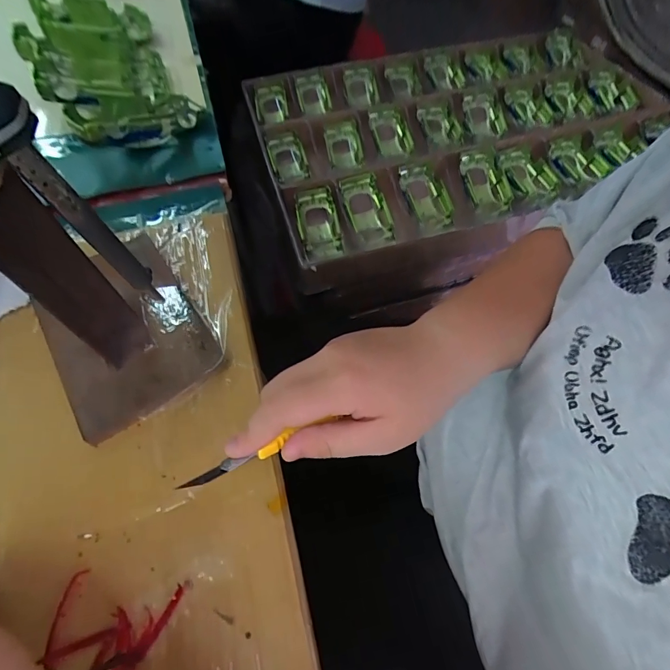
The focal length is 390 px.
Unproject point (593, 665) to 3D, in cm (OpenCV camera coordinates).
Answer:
(13.0, 16.6, 19.8)

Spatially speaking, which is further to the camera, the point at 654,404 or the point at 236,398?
the point at 236,398

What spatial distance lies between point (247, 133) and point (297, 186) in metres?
0.60

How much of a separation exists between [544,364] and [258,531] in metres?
0.21

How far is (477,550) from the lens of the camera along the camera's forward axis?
1.017 feet

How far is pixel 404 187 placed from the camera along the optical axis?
58.7cm

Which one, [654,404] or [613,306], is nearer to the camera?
[654,404]

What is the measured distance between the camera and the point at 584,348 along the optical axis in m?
0.25

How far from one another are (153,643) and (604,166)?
0.74 meters

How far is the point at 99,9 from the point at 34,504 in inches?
24.20

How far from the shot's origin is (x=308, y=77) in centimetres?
68.8

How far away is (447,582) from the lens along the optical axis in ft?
1.17

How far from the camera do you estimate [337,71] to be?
0.70 metres

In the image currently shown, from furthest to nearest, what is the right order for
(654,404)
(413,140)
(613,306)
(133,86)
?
(413,140)
(133,86)
(613,306)
(654,404)

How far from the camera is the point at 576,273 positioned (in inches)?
10.71

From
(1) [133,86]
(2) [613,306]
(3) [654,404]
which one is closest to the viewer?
(3) [654,404]

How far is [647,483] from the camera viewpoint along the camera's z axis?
0.22 m

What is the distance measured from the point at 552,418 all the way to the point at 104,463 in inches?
11.47

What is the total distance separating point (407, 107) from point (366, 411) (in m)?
0.60

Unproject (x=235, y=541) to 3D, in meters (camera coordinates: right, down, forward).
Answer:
(-0.057, 0.118, 0.226)

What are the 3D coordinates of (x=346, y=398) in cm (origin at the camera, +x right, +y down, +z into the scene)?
(0.6, 3.5, 21.5)

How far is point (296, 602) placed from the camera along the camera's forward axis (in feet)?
0.71
